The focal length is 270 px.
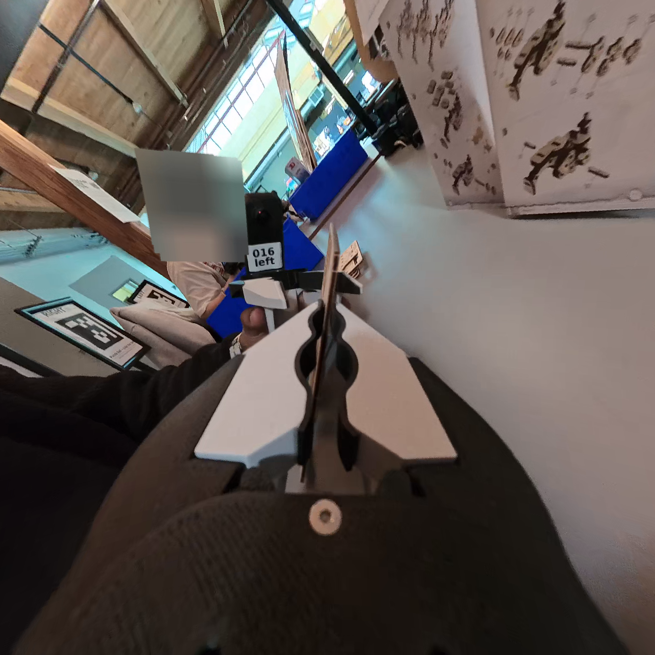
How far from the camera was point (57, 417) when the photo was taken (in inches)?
11.94

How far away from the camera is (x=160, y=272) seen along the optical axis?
6.123 ft

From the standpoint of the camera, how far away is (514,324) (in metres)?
0.150

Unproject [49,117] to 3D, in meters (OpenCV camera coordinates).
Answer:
(-2.965, -2.241, 2.928)

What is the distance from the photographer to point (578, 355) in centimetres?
11.8

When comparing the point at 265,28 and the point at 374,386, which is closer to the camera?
the point at 374,386

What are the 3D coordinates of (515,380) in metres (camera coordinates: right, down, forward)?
(0.090, 0.025, 0.132)

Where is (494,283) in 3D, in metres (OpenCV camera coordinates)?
(0.108, -0.029, 0.178)

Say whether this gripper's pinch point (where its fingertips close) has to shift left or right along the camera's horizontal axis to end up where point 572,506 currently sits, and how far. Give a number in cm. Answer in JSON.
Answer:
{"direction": "right", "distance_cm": 8.3}

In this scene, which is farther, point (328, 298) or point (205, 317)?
point (205, 317)

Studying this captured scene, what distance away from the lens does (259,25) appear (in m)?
4.793

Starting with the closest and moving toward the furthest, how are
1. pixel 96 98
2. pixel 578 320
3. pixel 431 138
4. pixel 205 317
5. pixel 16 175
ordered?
pixel 578 320 → pixel 431 138 → pixel 205 317 → pixel 16 175 → pixel 96 98

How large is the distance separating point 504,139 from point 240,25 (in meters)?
7.101

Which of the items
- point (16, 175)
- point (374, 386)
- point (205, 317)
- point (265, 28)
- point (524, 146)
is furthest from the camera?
point (265, 28)

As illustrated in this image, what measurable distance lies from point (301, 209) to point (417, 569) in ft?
3.243

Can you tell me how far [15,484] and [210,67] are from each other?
6.885 meters

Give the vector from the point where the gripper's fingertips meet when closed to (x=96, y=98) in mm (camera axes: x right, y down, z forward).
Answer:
(-3049, -2998, 3467)

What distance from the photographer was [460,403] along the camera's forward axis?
0.078 metres

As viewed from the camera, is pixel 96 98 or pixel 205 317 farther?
pixel 96 98

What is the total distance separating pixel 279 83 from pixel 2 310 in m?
3.997

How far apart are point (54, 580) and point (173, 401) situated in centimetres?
18.5

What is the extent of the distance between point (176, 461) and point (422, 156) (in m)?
0.558

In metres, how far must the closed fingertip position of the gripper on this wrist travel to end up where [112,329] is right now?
1.151

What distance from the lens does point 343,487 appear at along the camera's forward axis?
17.3cm

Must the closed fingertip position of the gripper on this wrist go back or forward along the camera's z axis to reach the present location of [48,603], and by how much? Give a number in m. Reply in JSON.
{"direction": "back", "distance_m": 0.109}

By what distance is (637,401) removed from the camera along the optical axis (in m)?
0.096

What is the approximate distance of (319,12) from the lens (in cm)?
462.7
